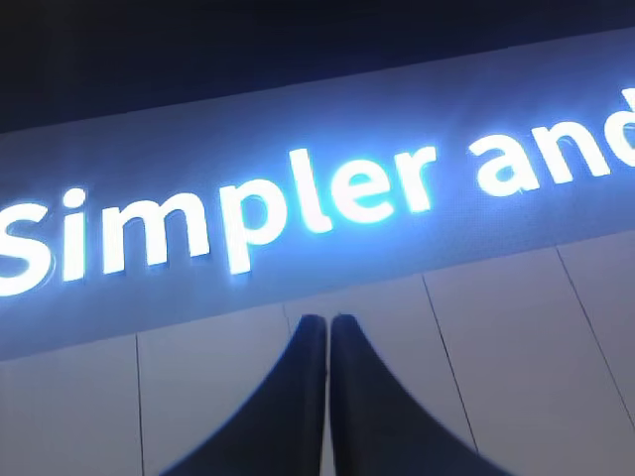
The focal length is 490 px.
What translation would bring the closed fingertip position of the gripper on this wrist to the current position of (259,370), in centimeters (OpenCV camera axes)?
(-15.1, 34.0, 110.6)

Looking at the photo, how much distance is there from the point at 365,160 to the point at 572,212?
24.66 inches

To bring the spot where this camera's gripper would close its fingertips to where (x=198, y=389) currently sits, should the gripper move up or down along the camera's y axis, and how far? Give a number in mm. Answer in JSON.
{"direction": "down", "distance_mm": 379}

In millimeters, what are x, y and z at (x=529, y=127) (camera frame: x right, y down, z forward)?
(675, -304, 1577)

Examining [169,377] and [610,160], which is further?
[610,160]

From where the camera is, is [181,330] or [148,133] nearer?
[181,330]

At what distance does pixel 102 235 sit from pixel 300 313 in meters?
0.625

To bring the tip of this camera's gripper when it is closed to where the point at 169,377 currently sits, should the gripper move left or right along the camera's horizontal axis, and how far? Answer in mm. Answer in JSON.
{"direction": "left", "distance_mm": 374}

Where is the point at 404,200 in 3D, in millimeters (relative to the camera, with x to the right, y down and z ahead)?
(257, -65, 1467)

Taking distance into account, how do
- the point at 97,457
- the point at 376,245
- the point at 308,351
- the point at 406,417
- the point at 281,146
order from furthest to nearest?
the point at 281,146 → the point at 376,245 → the point at 97,457 → the point at 308,351 → the point at 406,417

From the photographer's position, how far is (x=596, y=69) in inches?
66.10

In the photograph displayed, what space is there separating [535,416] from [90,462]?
1.064 meters

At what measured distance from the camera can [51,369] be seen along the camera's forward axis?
4.033 feet

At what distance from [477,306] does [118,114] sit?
129.6 centimetres

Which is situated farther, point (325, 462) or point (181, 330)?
point (181, 330)

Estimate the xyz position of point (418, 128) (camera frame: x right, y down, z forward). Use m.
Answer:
(0.322, -0.304, 1.584)

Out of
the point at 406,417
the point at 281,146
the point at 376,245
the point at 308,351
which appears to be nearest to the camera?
the point at 406,417

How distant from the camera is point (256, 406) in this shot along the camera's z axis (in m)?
0.081

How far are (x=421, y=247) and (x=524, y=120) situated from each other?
0.581 metres

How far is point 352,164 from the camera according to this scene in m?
1.519

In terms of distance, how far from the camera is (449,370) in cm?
124.8

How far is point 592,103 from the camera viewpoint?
63.59 inches

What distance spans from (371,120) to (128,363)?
101.5 cm

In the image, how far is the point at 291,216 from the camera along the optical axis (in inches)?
56.92

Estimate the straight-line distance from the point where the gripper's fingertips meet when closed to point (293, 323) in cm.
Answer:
119.3

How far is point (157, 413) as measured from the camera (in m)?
1.187

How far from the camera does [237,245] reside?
4.610ft
